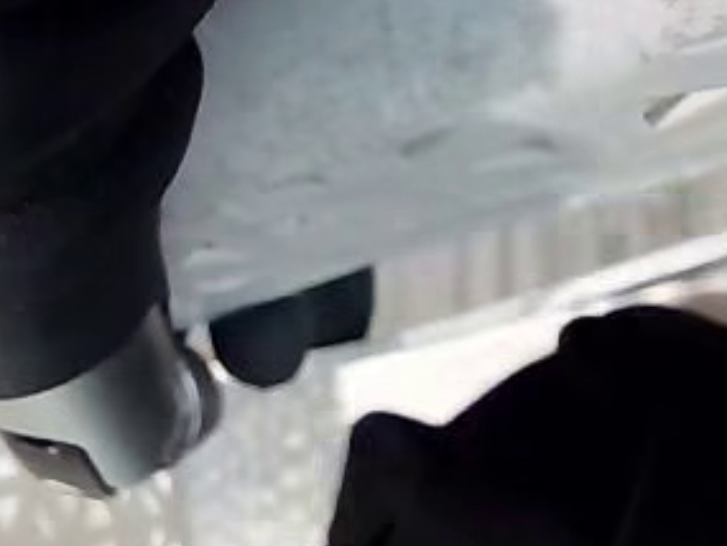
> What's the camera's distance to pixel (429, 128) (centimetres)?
8.1
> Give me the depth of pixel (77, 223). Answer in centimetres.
6.2
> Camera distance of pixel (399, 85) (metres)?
0.077
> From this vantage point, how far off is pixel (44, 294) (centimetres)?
6.6
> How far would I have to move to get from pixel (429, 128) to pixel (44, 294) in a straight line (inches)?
1.6
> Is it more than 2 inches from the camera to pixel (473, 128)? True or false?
True.
